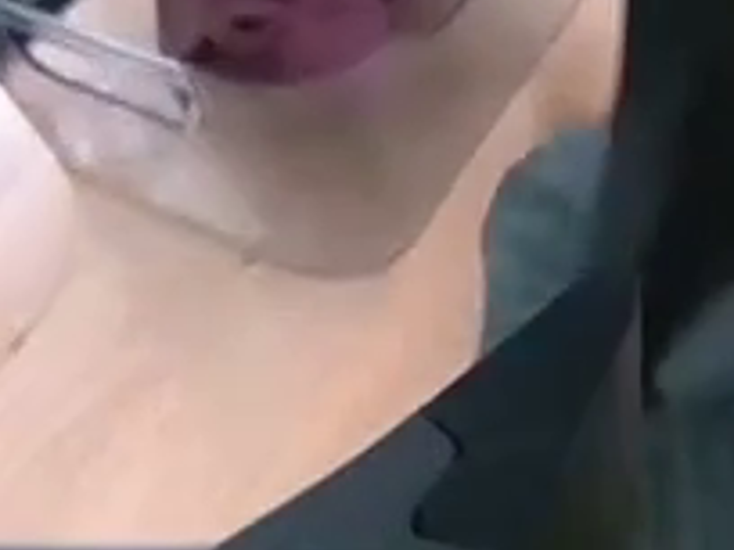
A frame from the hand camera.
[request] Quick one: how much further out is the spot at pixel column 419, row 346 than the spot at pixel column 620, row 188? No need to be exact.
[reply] 26 cm
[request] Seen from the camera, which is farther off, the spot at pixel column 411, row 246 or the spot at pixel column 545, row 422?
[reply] the spot at pixel column 411, row 246
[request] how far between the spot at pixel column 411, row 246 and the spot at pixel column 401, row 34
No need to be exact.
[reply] 10 cm
